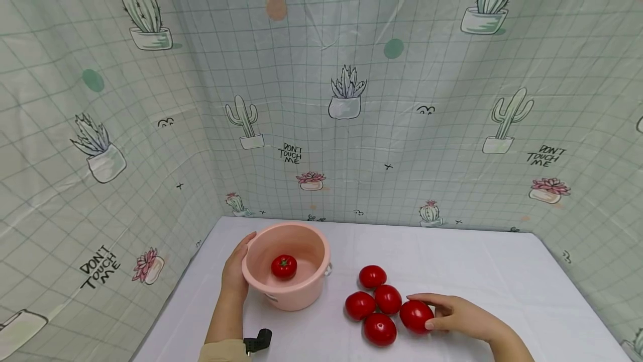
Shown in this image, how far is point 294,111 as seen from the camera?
569 millimetres

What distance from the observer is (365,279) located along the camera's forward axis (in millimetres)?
593

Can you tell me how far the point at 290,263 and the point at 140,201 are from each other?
0.370 metres

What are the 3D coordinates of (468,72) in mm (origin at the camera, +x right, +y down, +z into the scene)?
(293, -236, 477)

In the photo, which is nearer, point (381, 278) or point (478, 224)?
point (381, 278)

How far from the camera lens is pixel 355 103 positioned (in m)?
0.536

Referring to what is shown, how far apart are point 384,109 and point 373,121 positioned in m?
0.036

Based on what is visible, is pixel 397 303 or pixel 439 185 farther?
pixel 439 185

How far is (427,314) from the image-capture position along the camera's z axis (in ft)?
1.632

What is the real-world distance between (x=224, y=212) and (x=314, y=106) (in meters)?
0.510

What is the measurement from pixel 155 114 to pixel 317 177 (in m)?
0.405

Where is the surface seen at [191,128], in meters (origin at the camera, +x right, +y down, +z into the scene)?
(-0.303, -0.143, 0.588)

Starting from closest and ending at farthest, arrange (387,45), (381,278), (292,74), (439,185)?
(387,45)
(292,74)
(381,278)
(439,185)

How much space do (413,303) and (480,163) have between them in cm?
40.9

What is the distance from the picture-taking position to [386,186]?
0.694 metres

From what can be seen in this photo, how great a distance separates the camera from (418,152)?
609mm

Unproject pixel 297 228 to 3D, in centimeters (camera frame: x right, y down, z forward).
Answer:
(-5.3, 13.3, 62.9)

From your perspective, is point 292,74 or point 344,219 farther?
point 344,219

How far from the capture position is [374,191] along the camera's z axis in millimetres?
709

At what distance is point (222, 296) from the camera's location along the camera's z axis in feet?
1.587

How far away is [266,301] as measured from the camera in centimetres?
60.1

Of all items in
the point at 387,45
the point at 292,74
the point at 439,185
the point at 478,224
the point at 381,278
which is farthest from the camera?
the point at 478,224

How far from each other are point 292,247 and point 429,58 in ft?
1.875
